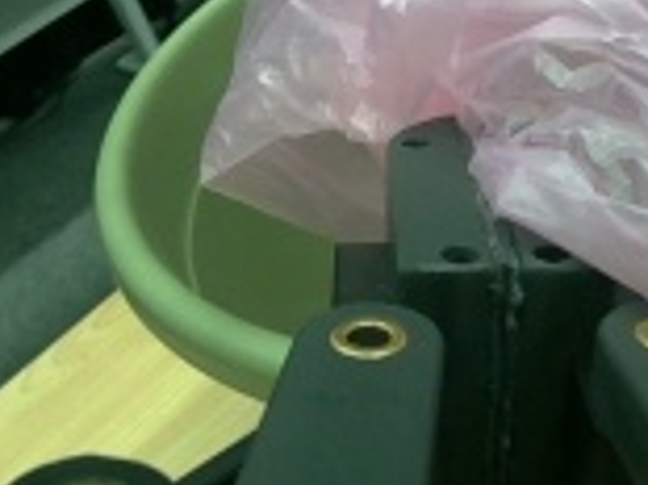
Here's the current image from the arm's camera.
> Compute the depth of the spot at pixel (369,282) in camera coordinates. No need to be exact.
4 inches
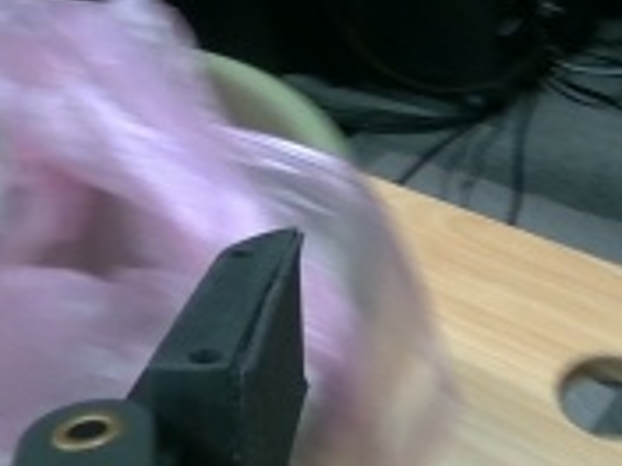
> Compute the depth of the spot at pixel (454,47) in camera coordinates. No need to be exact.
65 inches
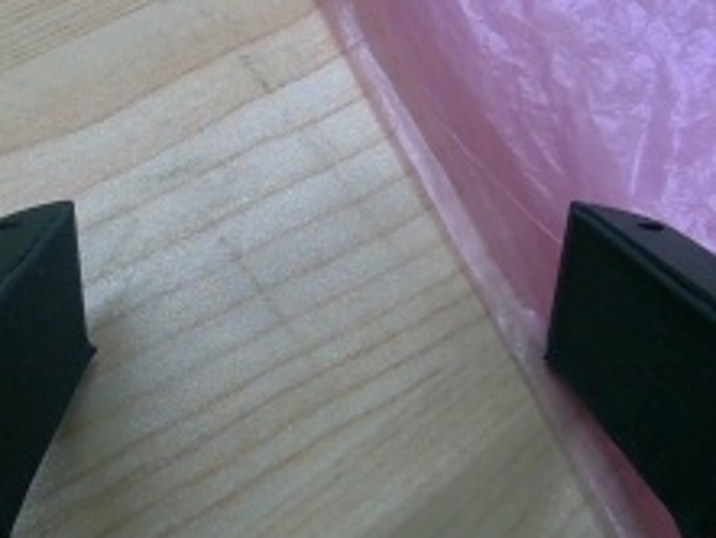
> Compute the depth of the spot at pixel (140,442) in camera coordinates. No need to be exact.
4 inches
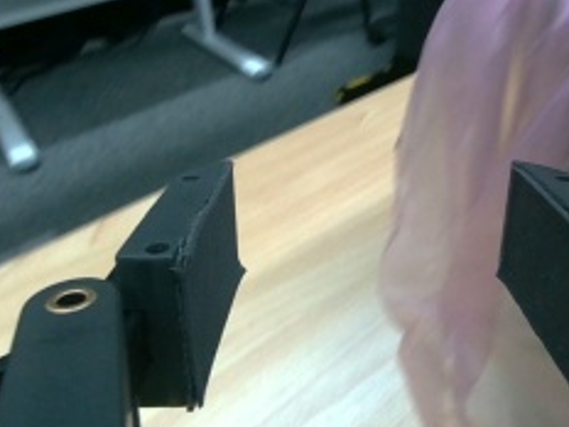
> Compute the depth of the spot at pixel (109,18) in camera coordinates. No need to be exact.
78 inches
